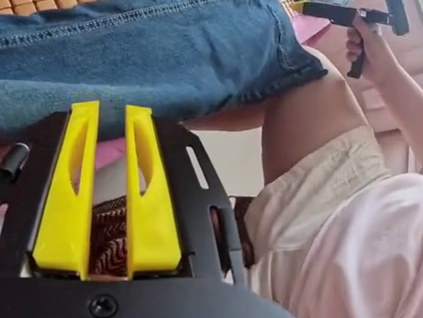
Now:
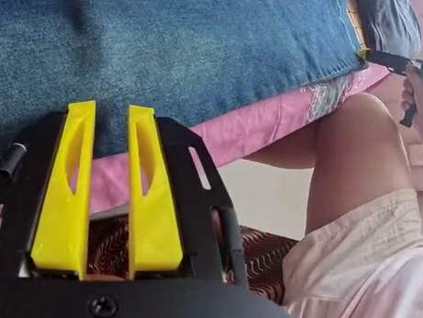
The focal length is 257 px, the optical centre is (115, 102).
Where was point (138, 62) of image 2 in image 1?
[46, 49]
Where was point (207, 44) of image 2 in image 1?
[117, 21]
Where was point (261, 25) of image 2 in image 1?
out of view
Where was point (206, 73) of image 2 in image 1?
[119, 48]
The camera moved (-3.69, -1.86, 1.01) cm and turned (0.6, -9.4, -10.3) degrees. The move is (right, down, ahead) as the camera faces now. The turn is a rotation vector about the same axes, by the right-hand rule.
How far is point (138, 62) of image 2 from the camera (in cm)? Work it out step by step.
Same point in image 1: (46, 49)
Lens distortion: small
With the camera's turn undone = (46, 49) rotated by (-0.6, 9.4, 10.3) degrees = (99, 46)
Parallax in x = 99 − 138 = -39 px
Pixels from centre = 99 − 115 = -16 px
Depth = (focal length × move right − pixels from centre × move ahead) / parallax = (257 × (-3.69) − (-16) × 1.01) / (-39) = (-948.33 − (-16.16)) / (-39) = -932.17 / (-39) = 23.9 cm
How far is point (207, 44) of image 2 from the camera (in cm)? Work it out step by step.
Same point in image 1: (117, 21)
Lens distortion: too large to triangulate
Depth by eye ≈ 26.2 cm
